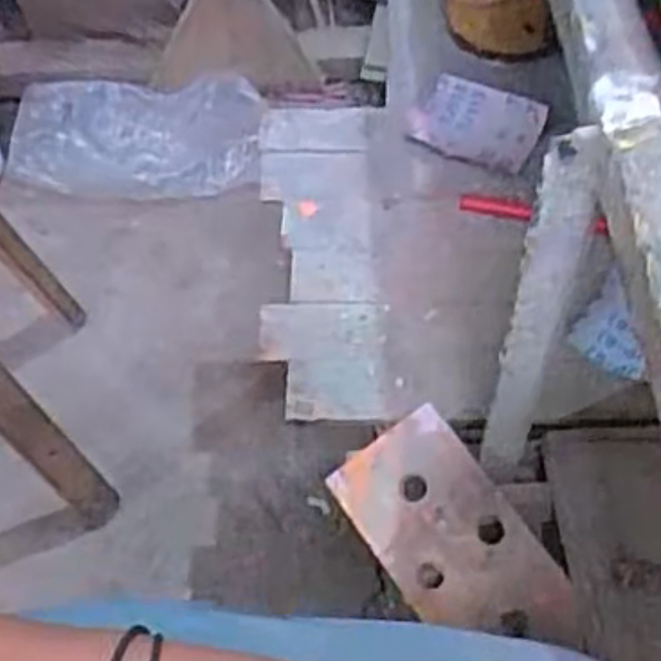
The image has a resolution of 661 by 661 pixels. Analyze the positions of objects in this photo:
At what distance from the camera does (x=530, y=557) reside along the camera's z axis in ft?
2.062

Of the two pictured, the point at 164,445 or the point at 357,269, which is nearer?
the point at 357,269

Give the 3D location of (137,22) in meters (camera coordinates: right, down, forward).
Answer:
(-0.234, -0.373, 1.241)

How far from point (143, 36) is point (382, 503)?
804mm

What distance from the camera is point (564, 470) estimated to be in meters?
0.661

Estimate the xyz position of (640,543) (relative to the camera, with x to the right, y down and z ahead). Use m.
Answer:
(0.190, 0.130, 0.609)

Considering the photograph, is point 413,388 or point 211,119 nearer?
point 413,388

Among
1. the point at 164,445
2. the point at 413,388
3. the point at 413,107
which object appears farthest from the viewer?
the point at 164,445

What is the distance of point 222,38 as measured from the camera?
4.122 feet

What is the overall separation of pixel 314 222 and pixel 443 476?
25.1cm

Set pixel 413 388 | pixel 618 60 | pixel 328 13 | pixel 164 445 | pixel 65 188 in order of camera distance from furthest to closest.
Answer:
pixel 328 13 → pixel 65 188 → pixel 164 445 → pixel 413 388 → pixel 618 60

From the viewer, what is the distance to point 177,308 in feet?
3.728

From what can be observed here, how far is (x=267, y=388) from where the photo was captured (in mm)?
1076

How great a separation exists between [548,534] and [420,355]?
0.554 ft

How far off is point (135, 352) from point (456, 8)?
50.1cm

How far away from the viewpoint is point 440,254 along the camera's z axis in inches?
31.25

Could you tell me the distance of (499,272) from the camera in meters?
0.771

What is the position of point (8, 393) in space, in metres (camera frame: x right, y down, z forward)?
(-0.266, 0.053, 0.837)

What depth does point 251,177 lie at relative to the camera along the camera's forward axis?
4.001 ft

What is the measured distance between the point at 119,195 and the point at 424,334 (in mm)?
604

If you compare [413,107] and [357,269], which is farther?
[413,107]

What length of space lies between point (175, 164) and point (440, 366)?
2.020 ft

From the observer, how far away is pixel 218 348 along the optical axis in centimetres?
110.8
